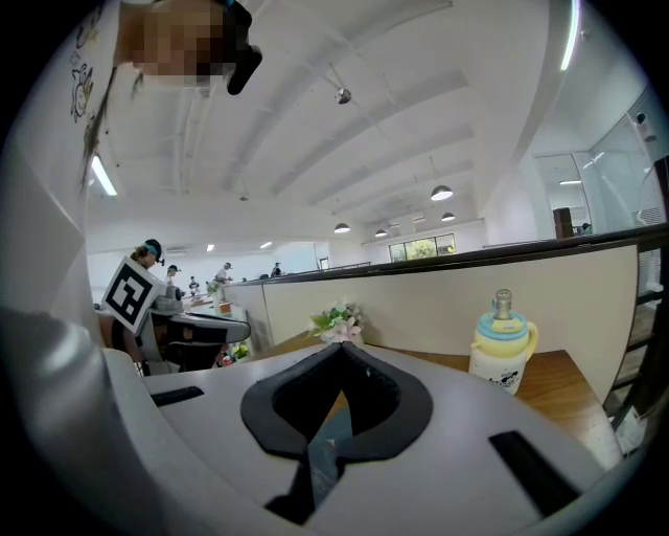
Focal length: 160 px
further back: the spot at <224, 182> or the spot at <236, 156>	the spot at <224, 182>
depth to the spot at <445, 203>	464 centimetres
the spot at <295, 149> camera depth	288 centimetres
